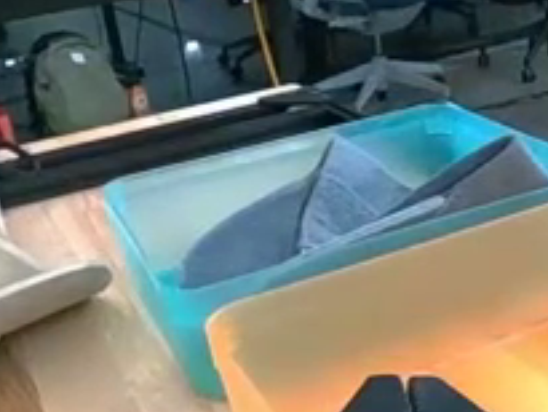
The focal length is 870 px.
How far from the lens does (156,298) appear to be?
0.464 metres

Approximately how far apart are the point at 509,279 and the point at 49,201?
42.8 cm

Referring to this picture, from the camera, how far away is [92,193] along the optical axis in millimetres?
751

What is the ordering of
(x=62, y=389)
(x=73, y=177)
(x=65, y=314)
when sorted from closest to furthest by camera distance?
(x=62, y=389) < (x=65, y=314) < (x=73, y=177)

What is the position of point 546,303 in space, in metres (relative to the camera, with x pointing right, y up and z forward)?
(0.150, -0.053, 0.463)

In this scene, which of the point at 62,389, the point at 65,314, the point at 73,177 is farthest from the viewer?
the point at 73,177

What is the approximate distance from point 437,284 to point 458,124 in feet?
0.705

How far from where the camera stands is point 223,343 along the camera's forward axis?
38.5 cm

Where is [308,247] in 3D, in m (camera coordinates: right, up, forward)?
(0.022, -0.026, 0.528)

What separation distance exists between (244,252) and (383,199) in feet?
0.352

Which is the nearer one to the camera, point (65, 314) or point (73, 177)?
point (65, 314)

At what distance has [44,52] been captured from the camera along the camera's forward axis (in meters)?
3.481

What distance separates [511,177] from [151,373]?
21.9 cm

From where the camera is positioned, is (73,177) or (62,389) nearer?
(62,389)

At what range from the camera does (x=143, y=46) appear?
3.544 metres

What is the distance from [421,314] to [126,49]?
127.90 inches

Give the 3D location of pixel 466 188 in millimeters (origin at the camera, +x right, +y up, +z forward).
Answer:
(102, 9, 454)

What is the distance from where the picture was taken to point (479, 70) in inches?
164.89

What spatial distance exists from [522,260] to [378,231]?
83 millimetres

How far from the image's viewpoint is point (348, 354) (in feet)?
1.405

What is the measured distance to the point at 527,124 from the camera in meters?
3.383

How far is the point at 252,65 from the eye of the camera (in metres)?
3.541
